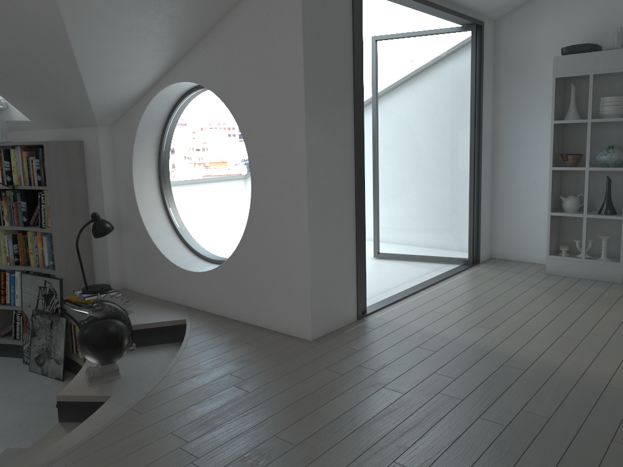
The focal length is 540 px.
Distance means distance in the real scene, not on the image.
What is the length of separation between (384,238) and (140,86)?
928 inches

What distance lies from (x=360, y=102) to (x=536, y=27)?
254cm

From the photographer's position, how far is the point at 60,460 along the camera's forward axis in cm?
226

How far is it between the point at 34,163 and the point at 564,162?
957 inches

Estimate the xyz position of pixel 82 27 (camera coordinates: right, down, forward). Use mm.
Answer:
(-1378, -1145, 3245)

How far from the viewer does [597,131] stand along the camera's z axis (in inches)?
950

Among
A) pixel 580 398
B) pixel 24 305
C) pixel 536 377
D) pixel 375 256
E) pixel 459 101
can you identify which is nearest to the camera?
pixel 580 398

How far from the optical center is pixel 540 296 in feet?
14.4

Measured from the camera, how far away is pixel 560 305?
413 centimetres

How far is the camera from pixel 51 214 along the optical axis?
4.68 m

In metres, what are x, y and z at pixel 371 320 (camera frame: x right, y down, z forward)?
(0.43, 0.75, 3.90)

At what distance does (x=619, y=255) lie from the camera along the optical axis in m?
23.8

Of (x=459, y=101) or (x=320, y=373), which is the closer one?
(x=320, y=373)

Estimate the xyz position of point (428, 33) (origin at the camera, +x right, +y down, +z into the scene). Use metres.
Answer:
(1.16, -1.83, 5.35)

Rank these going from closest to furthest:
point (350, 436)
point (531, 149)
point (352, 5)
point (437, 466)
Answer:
point (437, 466)
point (350, 436)
point (352, 5)
point (531, 149)

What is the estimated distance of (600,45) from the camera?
4.73 meters

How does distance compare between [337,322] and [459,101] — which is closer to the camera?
[337,322]

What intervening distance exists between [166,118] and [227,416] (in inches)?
113

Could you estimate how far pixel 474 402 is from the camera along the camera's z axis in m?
2.66

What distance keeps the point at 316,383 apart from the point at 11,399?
2.88 m

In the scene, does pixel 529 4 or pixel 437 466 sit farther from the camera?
pixel 529 4

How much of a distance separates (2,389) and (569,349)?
4.39 metres

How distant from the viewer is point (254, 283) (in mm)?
3821
